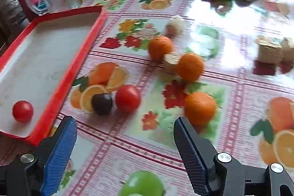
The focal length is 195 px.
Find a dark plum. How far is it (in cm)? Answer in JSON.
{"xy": [102, 104], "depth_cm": 22.3}
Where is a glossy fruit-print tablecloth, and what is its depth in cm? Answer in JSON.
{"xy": [230, 73], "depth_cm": 22.7}
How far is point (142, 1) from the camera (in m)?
0.42
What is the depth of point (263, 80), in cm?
20.4
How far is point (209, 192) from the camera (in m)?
0.06
